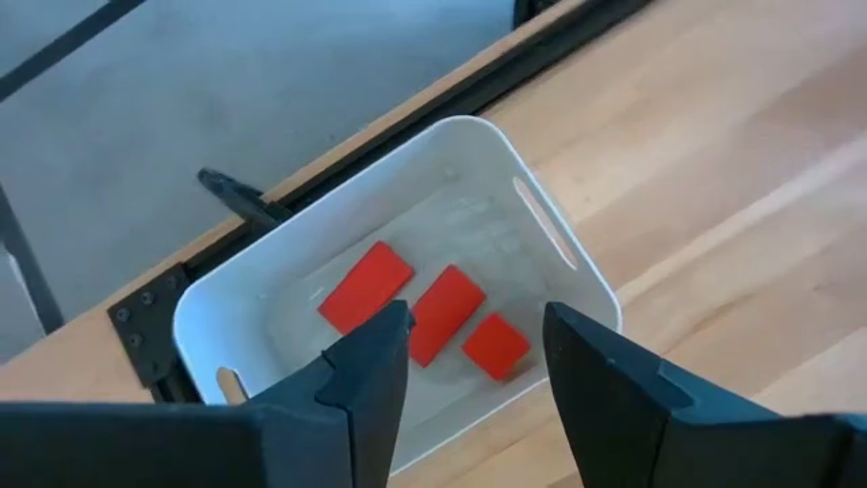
Prompt: Along the tool's pointing axis, how far past the tip is the white tray at pixel (289, 297)? I need it in mm. Answer in a sentence.
Response: It's 165 millimeters.

Prompt: Operator question: is the white tray at pixel (289, 297) to the gripper's left in this view?
Response: yes

